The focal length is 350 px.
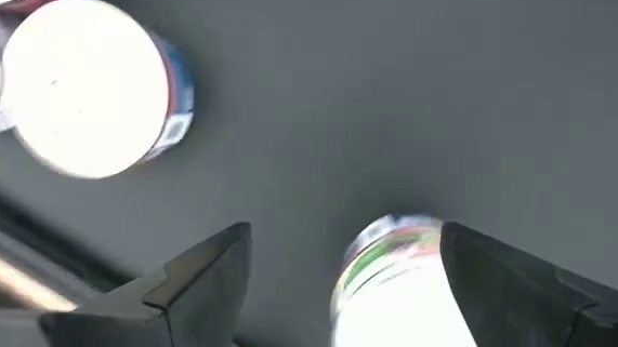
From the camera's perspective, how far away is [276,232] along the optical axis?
0.226 metres

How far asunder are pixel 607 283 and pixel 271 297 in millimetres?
214

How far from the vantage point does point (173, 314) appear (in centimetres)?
6.2

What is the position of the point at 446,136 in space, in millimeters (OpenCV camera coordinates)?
(82, -22, 209)

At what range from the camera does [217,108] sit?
0.216 meters

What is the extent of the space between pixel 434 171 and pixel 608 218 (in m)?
0.110

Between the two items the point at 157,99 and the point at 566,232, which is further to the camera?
the point at 566,232

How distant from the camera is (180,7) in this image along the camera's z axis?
0.208 m

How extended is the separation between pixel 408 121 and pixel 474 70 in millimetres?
47

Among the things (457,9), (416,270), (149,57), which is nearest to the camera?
(416,270)

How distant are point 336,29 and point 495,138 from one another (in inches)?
4.47

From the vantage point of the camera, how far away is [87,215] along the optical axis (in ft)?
0.767

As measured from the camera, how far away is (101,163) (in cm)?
18.2

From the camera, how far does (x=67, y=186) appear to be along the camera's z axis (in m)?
0.231

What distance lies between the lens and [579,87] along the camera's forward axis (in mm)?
198

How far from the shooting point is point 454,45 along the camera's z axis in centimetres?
20.0

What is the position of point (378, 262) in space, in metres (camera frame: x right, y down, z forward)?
(0.031, 0.040, 0.156)

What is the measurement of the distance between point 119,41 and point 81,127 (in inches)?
1.87

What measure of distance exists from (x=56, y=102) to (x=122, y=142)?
0.127 feet

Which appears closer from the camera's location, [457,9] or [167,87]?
[167,87]

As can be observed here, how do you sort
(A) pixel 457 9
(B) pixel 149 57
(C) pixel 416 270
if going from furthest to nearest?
(A) pixel 457 9
(B) pixel 149 57
(C) pixel 416 270

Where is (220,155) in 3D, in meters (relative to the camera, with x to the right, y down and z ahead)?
(-0.056, -0.011, 0.221)
